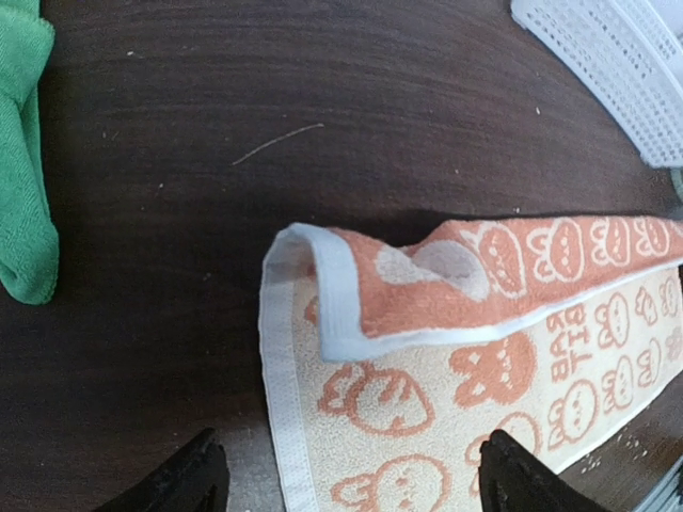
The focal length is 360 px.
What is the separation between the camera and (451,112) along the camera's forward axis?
223mm

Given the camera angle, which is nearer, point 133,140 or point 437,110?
point 133,140

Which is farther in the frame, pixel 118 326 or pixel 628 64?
pixel 628 64

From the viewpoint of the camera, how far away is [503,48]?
266mm

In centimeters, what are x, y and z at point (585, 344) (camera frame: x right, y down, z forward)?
(18.0, 5.9, 23.1)

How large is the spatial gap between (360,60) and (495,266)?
15.4cm

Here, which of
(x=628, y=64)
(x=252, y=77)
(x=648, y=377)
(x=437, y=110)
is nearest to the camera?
(x=252, y=77)

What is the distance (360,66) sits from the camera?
8.04 inches

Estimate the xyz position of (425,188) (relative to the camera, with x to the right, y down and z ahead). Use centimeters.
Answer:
(4.4, -4.6, 20.3)

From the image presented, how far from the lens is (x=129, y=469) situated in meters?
0.124

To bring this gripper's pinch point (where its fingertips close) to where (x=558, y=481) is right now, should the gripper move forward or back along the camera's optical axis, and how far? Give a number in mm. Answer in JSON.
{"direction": "back", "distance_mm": 33}

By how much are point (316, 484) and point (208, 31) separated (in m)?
0.257

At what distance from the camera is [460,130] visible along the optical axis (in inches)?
8.76

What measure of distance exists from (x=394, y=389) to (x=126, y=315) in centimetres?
13.2

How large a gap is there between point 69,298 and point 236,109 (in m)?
0.126

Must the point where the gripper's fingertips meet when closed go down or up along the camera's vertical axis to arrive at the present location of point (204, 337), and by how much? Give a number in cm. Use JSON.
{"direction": "up", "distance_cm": 2.2}

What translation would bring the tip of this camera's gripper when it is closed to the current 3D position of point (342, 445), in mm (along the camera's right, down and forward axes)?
(-5, 33, 65)

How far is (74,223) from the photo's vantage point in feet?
0.440

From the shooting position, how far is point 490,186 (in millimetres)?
223

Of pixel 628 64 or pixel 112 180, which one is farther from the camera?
pixel 628 64

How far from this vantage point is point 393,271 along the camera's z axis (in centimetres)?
11.7

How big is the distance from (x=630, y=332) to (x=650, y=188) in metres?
0.211

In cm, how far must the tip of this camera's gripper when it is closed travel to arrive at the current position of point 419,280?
6.0

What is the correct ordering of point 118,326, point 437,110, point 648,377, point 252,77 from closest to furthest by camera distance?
point 118,326 < point 252,77 < point 437,110 < point 648,377

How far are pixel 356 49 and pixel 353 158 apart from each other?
8.5 cm

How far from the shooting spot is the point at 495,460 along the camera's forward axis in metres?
0.082

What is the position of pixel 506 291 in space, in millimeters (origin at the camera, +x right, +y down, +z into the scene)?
(91, 14, 195)
